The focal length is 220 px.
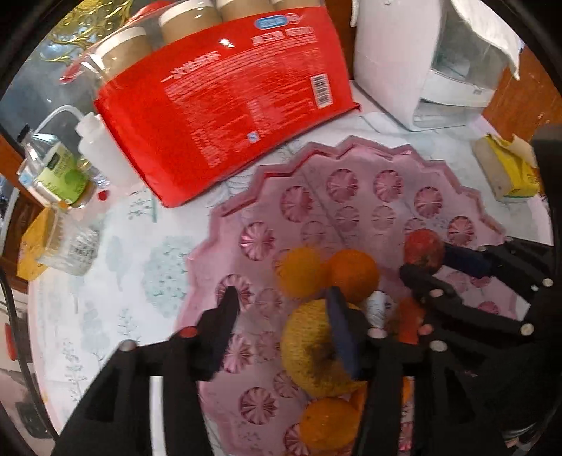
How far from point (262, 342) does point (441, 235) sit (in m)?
0.18

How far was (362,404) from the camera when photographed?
102mm

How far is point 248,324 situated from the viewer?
0.15 m

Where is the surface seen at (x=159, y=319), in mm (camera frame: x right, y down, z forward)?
(-123, 84, 186)

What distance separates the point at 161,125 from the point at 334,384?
0.767 ft

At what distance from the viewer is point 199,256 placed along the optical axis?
13.5 cm

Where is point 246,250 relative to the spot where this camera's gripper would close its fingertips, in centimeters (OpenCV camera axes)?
(-2.4, -2.5, 2.6)

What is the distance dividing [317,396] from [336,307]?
0.07 meters

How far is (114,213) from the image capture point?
24.5 centimetres

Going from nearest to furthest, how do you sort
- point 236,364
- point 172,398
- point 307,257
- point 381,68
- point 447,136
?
point 172,398 < point 236,364 < point 307,257 < point 381,68 < point 447,136

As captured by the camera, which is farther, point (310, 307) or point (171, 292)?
point (171, 292)

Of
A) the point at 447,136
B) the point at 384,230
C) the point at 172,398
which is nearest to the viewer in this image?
the point at 172,398

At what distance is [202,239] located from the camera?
215 mm

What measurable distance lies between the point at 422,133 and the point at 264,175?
0.28 meters

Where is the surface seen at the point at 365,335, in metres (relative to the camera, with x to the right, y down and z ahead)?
(0.034, 0.038, 0.074)

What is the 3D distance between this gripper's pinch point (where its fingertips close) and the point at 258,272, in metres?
0.04

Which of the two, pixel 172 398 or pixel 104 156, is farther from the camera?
pixel 104 156

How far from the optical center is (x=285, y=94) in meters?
0.19

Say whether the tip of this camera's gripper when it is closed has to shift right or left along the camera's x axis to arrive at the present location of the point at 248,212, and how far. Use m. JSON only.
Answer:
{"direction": "left", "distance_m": 0.023}

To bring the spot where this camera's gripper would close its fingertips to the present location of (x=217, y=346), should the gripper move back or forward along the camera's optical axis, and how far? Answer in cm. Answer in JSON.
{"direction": "back", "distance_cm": 5.4}

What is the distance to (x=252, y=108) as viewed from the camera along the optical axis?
18.1 centimetres

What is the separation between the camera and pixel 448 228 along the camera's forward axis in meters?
0.15

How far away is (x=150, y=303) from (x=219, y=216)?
0.449 ft

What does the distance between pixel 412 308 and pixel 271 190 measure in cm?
13.1

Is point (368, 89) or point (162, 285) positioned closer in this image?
point (162, 285)

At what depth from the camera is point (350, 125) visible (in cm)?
26.0

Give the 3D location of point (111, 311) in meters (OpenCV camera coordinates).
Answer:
(-0.202, 0.089, 0.191)
